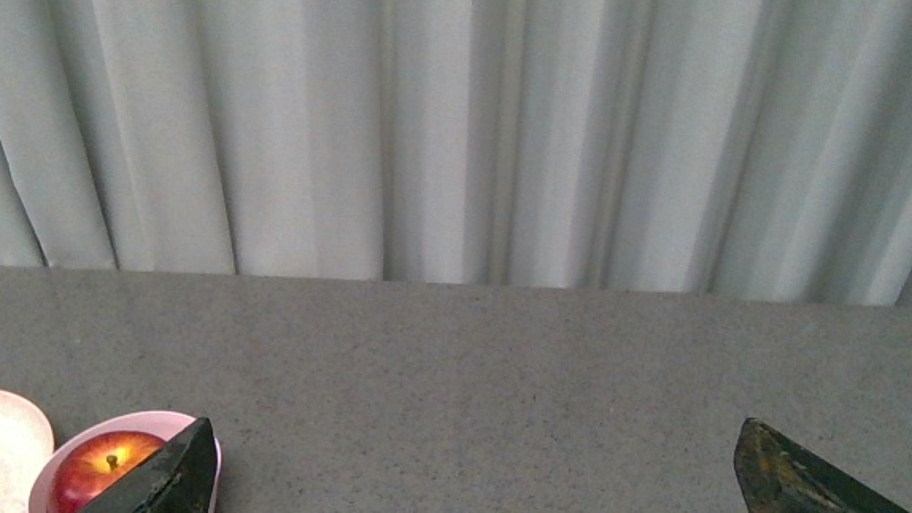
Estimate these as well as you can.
1. Is the apple left or right of the robot hand?
left
2. image from the wrist: is it up or down to get on the apple
down
3. Does the TCP fall short of the apple after 10 centimeters along its heading? Return a boolean.
True
